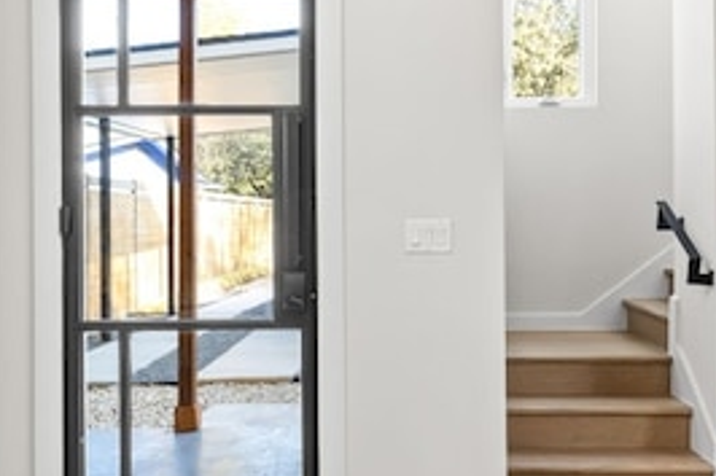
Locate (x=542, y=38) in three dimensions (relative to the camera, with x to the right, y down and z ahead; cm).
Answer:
(106, -114, 603)

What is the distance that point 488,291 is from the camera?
3.76 meters

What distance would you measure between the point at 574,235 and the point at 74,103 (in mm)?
3095

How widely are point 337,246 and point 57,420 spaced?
1.16 metres

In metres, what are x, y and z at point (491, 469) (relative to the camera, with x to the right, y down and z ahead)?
(0.48, 0.82, 3.76)

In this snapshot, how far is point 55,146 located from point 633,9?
3521 millimetres

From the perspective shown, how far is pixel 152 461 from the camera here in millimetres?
3837

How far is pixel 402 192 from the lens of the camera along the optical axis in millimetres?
3765

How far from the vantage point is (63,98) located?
3819mm

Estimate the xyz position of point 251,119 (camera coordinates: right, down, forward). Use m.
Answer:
(-0.37, -0.42, 3.81)

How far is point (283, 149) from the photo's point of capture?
3.82 m

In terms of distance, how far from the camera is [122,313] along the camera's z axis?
12.6 ft

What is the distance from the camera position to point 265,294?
12.5 feet

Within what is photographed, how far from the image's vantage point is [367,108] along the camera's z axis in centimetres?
376

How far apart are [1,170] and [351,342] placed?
4.50 ft

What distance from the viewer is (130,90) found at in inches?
150

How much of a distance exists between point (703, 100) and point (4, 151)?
2.82 meters

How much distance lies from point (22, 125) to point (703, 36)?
9.08 feet
